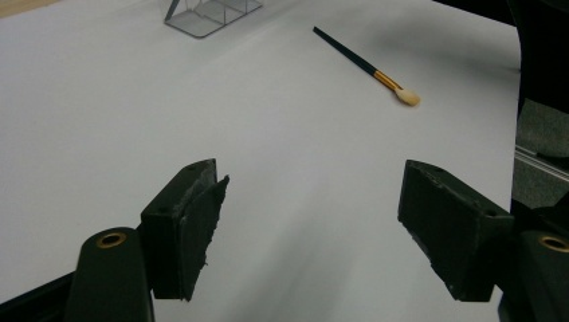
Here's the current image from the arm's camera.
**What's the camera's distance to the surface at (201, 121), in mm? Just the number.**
242

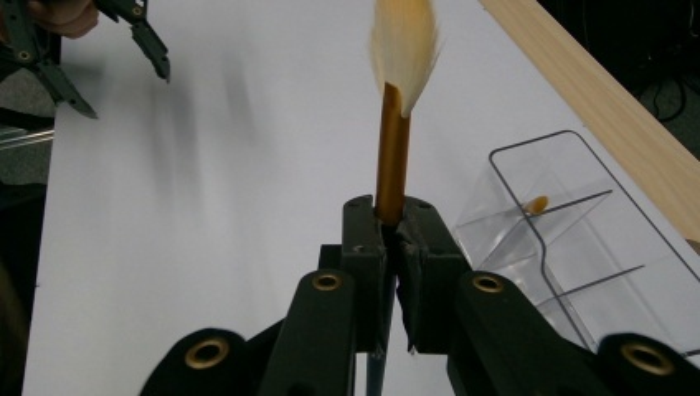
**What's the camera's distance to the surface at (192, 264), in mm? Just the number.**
286

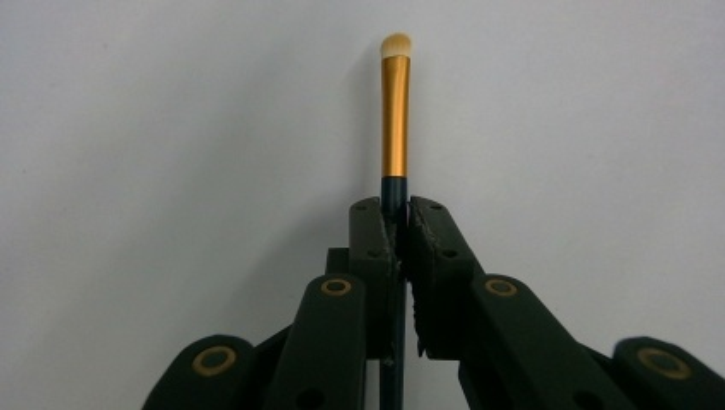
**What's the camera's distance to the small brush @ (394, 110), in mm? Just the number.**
92

